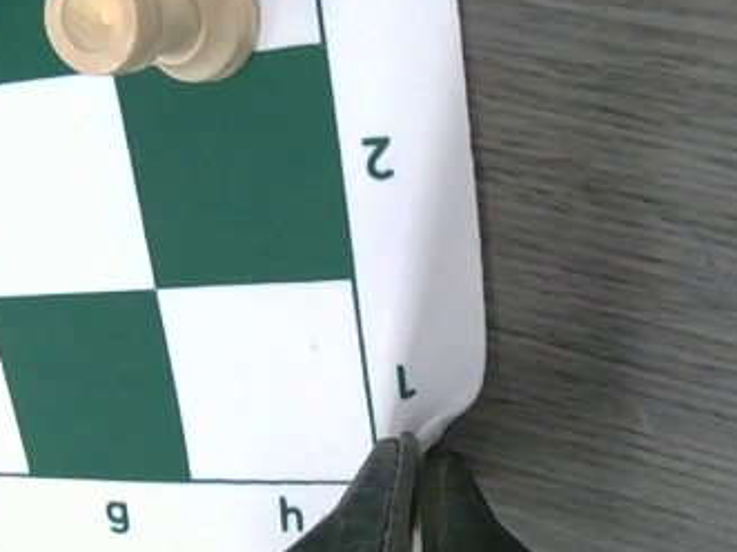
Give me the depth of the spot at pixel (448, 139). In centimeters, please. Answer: Approximately 13 centimeters
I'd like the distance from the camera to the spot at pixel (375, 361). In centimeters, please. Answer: Approximately 15 centimeters
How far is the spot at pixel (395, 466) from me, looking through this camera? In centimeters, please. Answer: Approximately 13 centimeters
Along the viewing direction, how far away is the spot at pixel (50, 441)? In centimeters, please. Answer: Approximately 17 centimeters
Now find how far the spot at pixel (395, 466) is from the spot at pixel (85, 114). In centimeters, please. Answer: Approximately 8 centimeters
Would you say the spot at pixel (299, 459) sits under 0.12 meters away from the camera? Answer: Nope
